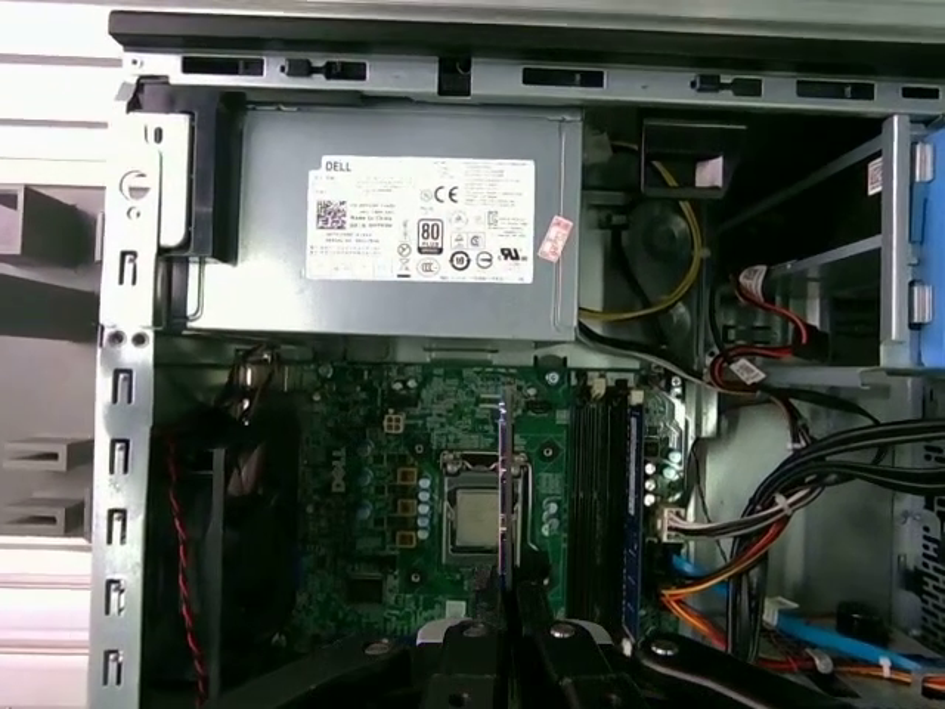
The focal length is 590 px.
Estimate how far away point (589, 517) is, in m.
0.337
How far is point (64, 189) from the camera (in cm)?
35.2
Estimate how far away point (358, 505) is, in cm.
33.8
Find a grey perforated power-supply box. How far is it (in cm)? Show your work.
Location: (402, 220)
Endpoints: (241, 214), (578, 225)
Size in the image = √((578 − 241)² + (225 − 214)²) = 337 px
Actual size ≈ 11.5 cm
Distance = focal length × actual size ÷ size in the image = 590 × 11.5 ÷ 337 = 20.1 cm
